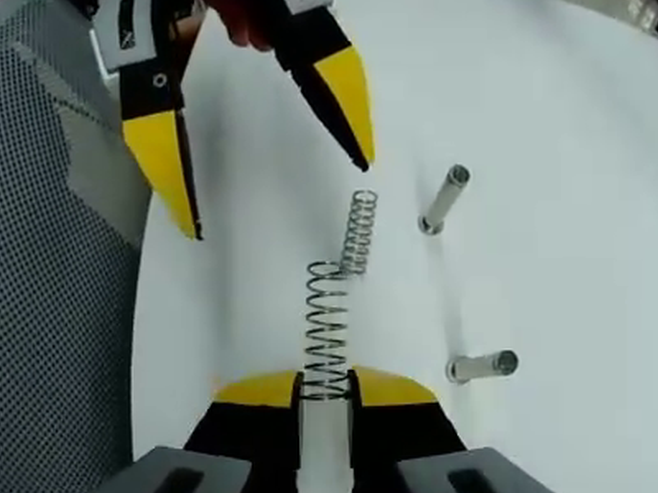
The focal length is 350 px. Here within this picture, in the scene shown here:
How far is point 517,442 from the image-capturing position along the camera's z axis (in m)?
0.162

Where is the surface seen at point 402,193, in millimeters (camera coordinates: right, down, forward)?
(49, -35, 228)

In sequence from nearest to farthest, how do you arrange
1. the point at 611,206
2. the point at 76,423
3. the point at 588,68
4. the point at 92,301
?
the point at 76,423 < the point at 92,301 < the point at 611,206 < the point at 588,68

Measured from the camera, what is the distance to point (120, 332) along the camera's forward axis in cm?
21.2

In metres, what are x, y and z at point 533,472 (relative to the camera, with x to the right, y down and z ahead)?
(0.127, 0.141, 0.153)

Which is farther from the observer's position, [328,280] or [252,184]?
[252,184]

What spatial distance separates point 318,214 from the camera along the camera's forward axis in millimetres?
222

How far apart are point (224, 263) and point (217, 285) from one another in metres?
0.014

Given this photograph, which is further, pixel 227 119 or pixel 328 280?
pixel 227 119

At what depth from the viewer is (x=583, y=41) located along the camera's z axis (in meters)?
0.323

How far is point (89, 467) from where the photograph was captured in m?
0.146

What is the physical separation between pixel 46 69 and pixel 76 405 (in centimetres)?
22.2

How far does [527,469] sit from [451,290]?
129 millimetres

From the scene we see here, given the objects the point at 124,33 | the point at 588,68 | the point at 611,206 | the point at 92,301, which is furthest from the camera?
the point at 588,68

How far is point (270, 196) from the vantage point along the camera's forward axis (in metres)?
0.227

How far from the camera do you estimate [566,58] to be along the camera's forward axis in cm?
30.4

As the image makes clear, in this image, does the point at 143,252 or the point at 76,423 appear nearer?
the point at 76,423

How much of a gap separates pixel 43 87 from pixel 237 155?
15.4 cm

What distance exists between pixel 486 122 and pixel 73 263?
327 mm

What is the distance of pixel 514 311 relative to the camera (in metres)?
0.195

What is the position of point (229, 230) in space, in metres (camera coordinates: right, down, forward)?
(-0.064, -0.010, 0.218)

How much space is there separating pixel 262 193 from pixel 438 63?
209 mm

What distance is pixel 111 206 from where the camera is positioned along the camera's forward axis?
218mm
